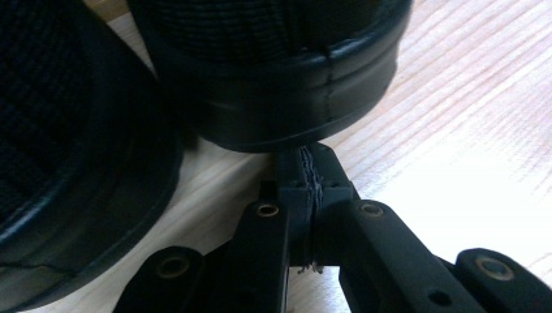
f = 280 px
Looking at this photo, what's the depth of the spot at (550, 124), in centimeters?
12.0cm

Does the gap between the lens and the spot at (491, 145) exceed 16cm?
no

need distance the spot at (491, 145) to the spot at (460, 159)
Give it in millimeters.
16mm

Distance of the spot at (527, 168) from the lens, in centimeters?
11.5cm

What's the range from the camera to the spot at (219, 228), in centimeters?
10.8cm

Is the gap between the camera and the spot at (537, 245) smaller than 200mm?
yes

